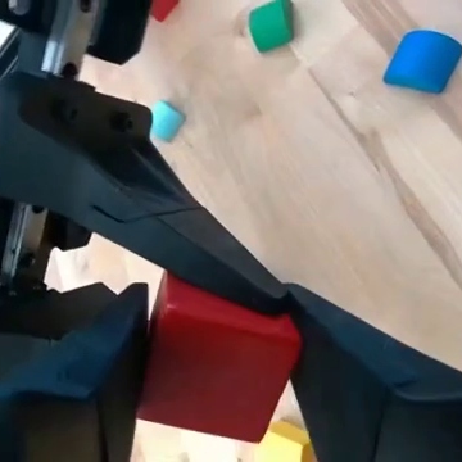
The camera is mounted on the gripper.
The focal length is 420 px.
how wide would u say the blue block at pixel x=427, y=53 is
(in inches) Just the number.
1.4

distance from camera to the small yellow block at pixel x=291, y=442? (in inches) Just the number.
10.2

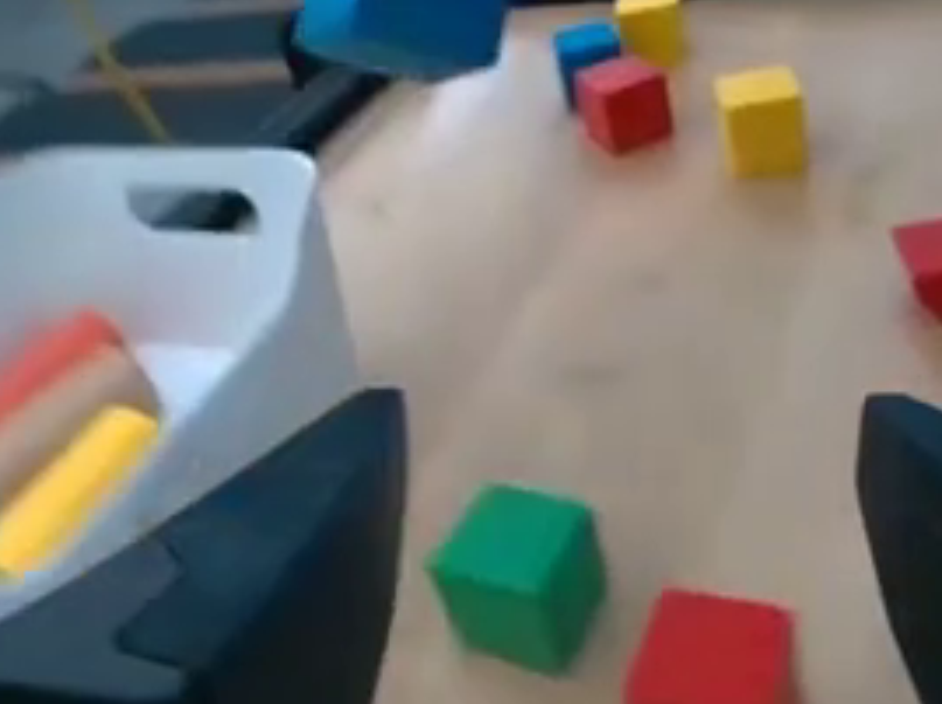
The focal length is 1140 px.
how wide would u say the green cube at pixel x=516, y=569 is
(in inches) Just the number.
1.6

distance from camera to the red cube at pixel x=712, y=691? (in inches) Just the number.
8.7

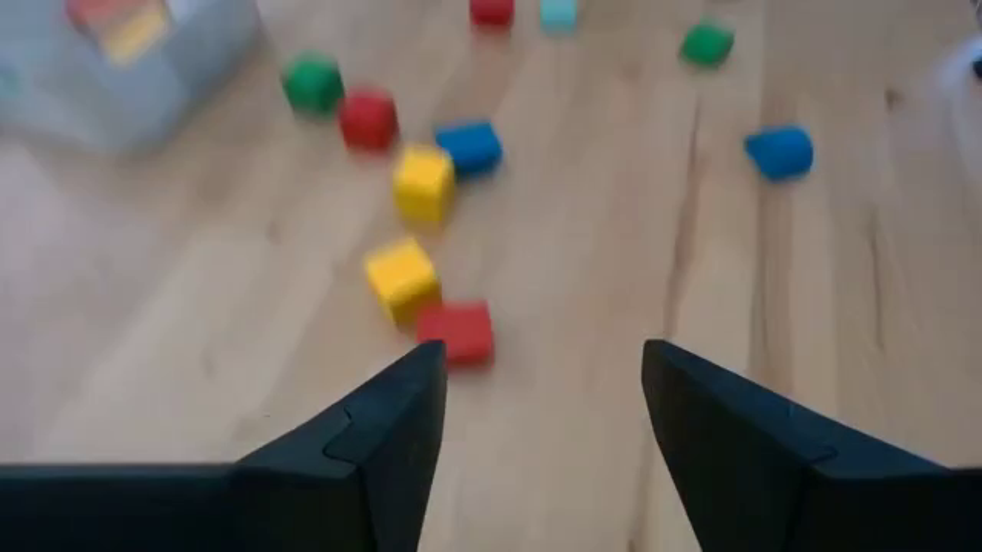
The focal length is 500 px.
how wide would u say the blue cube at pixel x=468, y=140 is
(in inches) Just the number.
1.3

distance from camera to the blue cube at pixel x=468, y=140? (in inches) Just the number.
12.8

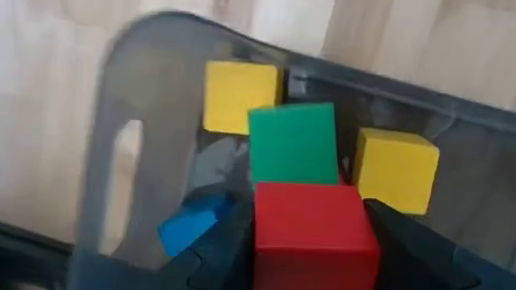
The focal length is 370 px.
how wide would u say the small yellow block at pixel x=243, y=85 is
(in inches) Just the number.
1.2

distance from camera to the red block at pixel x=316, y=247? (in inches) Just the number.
3.3

